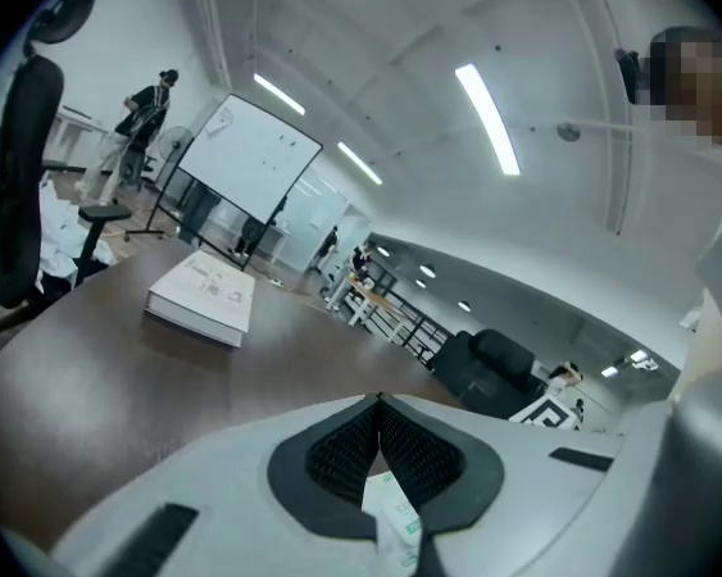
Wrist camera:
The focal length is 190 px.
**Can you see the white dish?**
no

**Camera distance of the box at (201, 298)? Answer in a sentence.**
The z-distance from the camera to the box at (201, 298) is 0.29 m.

